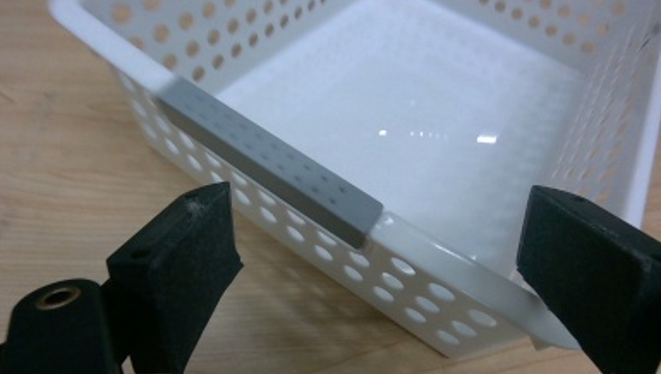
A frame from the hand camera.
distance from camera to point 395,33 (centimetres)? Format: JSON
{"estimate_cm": 27.7}
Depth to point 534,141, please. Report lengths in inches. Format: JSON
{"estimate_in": 9.2}
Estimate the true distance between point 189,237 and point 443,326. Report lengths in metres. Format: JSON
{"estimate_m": 0.090}
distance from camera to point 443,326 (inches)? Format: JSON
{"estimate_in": 4.9}
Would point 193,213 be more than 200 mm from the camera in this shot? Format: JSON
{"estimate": false}
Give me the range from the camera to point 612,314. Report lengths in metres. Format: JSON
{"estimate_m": 0.064}
